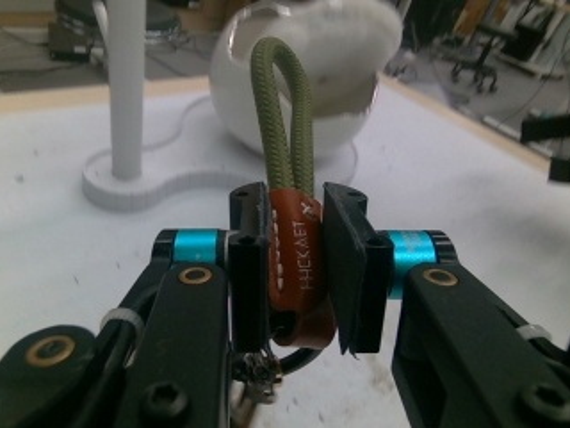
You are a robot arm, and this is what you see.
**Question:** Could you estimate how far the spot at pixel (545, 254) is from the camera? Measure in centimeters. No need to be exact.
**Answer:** 35

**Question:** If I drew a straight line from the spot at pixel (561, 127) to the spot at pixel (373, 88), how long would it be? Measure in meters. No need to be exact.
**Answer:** 0.17

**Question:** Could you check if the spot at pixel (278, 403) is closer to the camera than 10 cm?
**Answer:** nope

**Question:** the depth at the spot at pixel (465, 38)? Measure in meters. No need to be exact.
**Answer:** 3.56

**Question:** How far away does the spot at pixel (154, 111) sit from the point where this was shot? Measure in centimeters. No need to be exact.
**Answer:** 35

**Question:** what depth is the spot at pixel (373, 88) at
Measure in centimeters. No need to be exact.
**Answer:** 32

